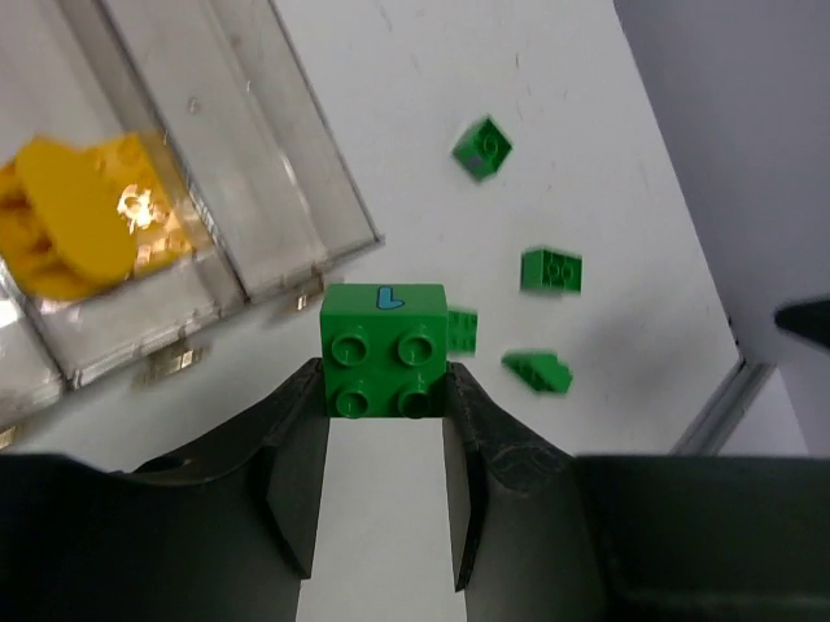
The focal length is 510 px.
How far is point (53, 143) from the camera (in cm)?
21.2
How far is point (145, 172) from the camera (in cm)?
24.9
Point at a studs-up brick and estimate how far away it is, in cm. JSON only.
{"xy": [537, 368], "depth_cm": 37.8}
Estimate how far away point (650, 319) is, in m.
0.506
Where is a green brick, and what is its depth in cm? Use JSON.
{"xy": [549, 271], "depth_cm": 40.1}
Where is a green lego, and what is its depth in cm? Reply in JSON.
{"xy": [381, 331], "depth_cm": 12.7}
